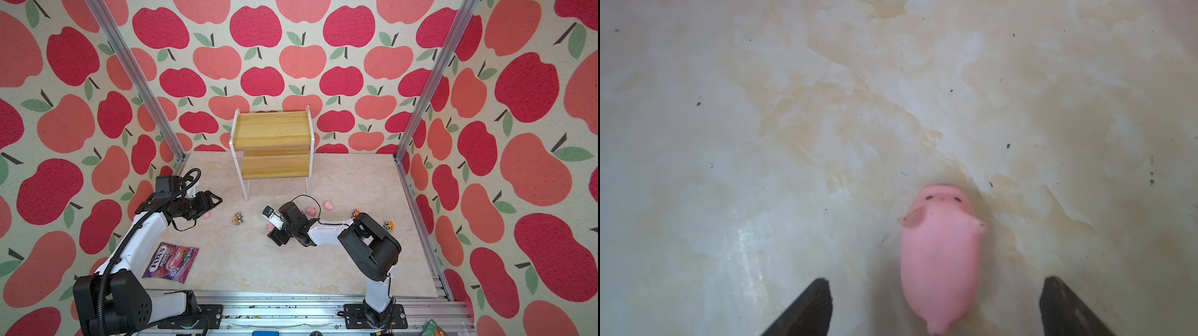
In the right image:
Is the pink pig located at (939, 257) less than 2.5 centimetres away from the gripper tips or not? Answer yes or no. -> Yes.
